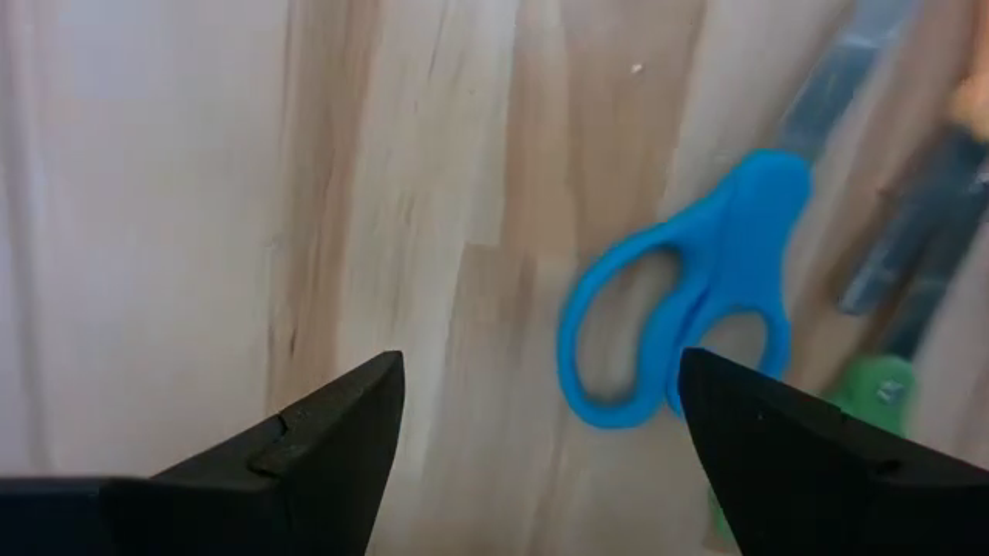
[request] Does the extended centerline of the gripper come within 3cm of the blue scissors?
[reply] Nope.
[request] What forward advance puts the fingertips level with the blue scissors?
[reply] 2.3cm.
